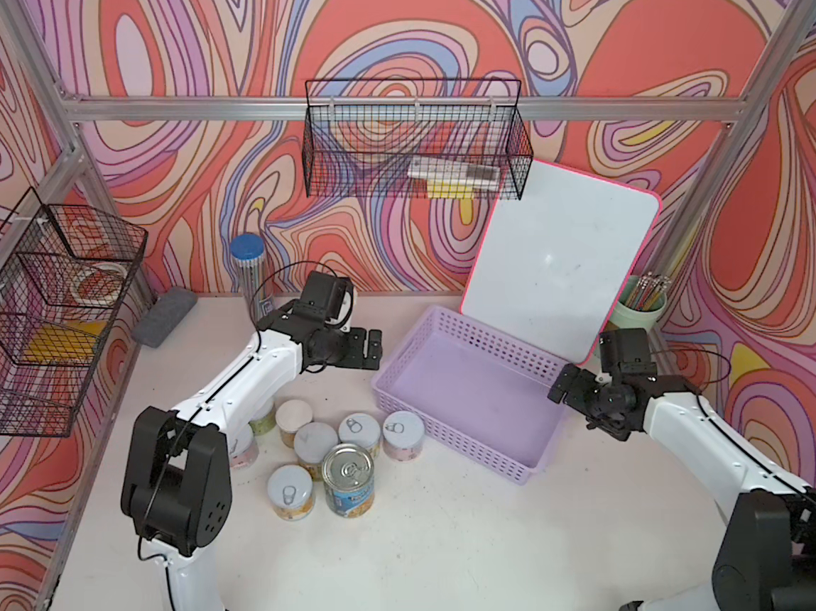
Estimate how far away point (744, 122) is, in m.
0.911
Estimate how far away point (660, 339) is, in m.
1.207
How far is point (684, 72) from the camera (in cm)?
88.7
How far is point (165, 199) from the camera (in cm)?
106.6
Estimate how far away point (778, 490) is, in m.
0.465
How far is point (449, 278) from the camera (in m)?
1.240
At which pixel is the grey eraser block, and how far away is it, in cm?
(161, 321), 115.0 cm
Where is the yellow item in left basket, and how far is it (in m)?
(62, 341), 0.726 m
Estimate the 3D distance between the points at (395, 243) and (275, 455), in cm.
52.5
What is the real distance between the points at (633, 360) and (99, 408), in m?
0.984
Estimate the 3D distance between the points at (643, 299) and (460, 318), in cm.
35.6
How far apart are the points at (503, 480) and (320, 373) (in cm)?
39.2
